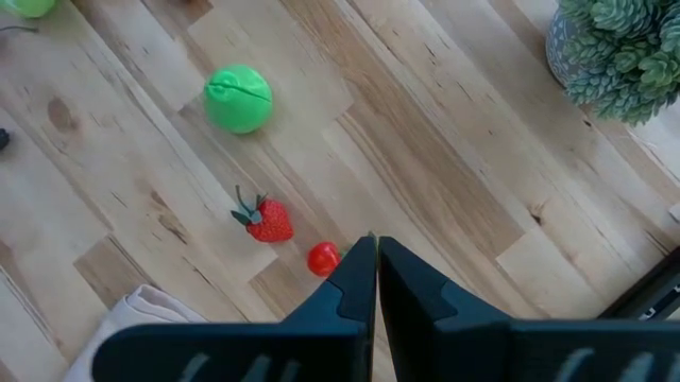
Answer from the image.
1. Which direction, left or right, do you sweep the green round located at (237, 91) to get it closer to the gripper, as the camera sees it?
right
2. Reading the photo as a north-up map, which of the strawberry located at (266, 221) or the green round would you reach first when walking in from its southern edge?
the strawberry
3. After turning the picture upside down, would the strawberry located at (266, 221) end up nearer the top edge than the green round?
yes
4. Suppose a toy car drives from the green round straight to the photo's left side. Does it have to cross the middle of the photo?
no
